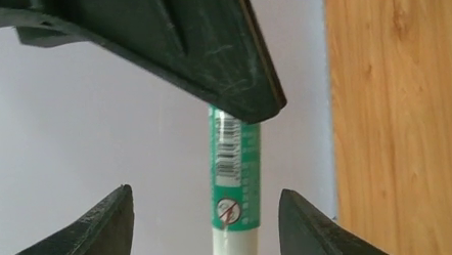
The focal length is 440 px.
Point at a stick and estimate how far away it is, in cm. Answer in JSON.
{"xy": [235, 192], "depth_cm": 16.0}
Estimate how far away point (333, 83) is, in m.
0.617
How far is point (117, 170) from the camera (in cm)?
56.0
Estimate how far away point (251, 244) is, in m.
0.165
